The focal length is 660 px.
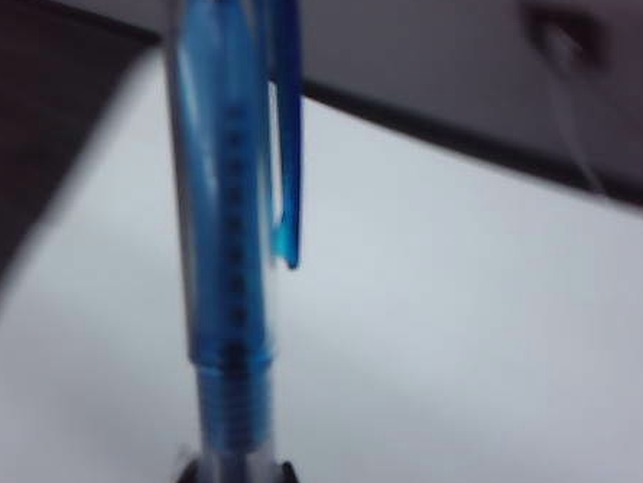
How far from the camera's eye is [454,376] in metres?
0.375

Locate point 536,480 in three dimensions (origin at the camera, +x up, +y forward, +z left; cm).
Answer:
(-12.1, 34.1, -10.8)

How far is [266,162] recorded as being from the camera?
0.080m

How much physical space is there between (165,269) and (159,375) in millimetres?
78

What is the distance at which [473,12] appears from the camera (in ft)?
2.802

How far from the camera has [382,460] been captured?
37.2cm

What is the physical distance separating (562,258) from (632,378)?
0.237ft

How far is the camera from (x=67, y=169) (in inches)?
59.67

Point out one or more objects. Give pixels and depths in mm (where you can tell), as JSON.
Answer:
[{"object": "cable", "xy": [561, 42]}, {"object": "cap", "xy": [229, 20], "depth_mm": 73}, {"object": "pen", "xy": [224, 353], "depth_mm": 88}]

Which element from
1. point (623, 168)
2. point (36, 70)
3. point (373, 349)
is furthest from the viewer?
point (36, 70)

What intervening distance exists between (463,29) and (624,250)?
0.607m

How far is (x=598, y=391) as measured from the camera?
34.5 centimetres

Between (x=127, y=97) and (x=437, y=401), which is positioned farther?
(x=127, y=97)

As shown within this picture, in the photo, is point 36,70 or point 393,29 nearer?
point 393,29

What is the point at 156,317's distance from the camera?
468 mm

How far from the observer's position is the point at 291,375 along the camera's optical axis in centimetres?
41.2

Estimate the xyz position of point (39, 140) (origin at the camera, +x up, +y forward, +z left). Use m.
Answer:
(0.246, 1.588, 0.690)

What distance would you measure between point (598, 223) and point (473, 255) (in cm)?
7.1
